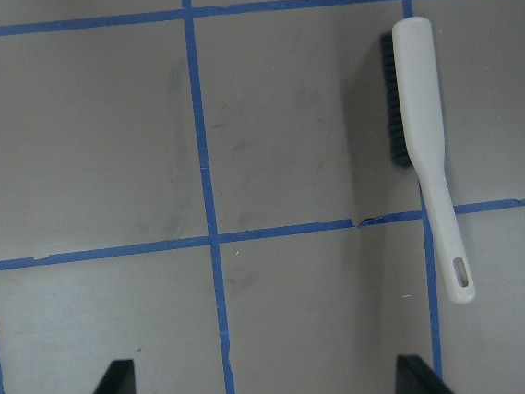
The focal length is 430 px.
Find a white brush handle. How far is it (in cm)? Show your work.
Pixel: (417, 78)
Edges: (407, 19), (454, 301)
Size in the image = √((454 - 407)² + (301 - 19)²) = 286 px
Physical size ≈ 27.6 cm
Distance = focal length · physical size / size in the image = 430 · 27.6 / 286 = 41.5 cm
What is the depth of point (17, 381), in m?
0.458
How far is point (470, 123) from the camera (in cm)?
47.7
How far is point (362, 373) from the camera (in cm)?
48.5
